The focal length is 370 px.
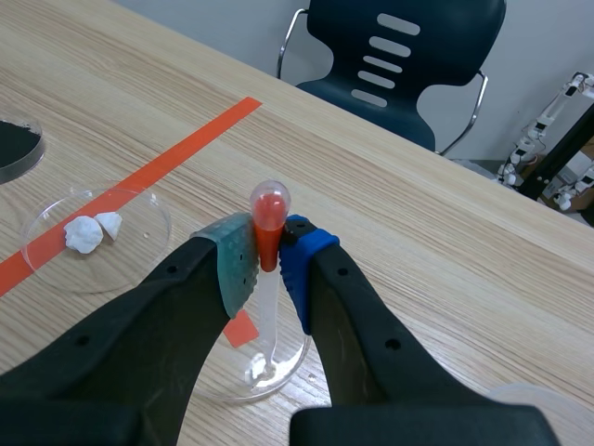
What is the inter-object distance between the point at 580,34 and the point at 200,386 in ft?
5.120

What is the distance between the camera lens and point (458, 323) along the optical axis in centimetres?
27.3

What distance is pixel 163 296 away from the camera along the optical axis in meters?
0.076

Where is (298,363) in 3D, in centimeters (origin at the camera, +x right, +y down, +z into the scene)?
(-0.3, 8.9, 22.5)

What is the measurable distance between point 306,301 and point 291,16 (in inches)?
41.39

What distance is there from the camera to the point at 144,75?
390 mm

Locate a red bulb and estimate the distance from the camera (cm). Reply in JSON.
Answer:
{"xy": [267, 220], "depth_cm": 10.5}

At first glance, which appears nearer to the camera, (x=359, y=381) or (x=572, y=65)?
(x=359, y=381)

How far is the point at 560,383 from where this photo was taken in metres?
0.259

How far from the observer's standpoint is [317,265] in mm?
90

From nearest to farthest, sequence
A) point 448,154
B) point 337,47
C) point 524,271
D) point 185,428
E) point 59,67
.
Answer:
1. point 185,428
2. point 524,271
3. point 59,67
4. point 337,47
5. point 448,154

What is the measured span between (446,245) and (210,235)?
27.4 centimetres

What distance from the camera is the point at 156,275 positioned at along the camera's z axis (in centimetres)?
8.4

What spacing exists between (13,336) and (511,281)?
0.363 m

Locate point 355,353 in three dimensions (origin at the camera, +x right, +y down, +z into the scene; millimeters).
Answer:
(10, 25, 67)

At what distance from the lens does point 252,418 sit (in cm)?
20.1

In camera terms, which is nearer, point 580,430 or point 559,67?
point 580,430

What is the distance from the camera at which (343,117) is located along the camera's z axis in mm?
425

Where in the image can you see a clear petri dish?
[296, 361]
